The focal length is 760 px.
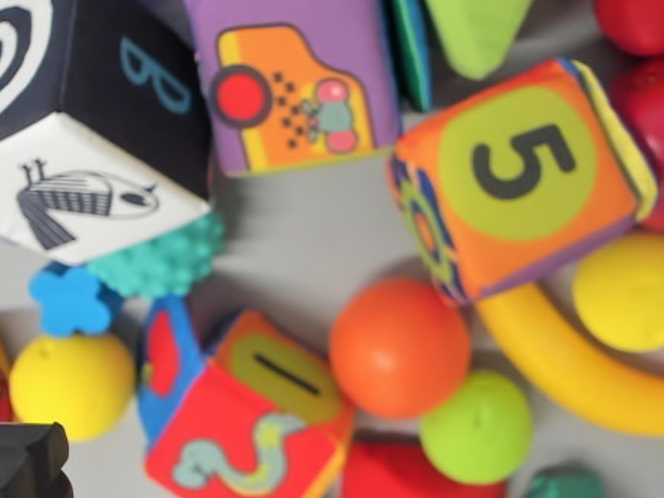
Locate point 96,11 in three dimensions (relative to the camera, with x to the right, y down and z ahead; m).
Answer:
(-0.085, -0.086, 0.282)

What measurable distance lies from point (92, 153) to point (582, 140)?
0.189 metres

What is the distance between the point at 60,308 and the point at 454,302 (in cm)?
19.9

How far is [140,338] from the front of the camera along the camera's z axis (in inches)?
17.01

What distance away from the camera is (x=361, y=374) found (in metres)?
0.367

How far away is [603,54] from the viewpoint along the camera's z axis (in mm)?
358

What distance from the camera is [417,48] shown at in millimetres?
298

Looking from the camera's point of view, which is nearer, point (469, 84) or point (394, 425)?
point (469, 84)

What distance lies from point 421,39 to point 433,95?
0.205 feet

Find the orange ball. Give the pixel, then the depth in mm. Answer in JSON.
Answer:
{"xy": [399, 348], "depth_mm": 359}

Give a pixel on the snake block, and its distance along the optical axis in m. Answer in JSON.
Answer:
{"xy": [242, 444], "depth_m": 0.368}

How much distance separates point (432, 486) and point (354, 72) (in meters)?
0.234

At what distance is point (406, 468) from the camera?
16.64 inches

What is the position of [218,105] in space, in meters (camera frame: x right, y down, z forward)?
(-0.046, -0.058, 0.310)

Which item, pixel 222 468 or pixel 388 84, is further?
pixel 222 468

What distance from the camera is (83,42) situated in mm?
272

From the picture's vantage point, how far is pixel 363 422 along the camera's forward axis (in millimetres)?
440

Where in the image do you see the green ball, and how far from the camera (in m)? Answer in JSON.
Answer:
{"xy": [483, 428], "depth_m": 0.384}

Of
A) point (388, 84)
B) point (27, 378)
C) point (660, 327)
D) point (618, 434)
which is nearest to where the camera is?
point (388, 84)

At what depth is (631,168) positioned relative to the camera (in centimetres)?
30.9
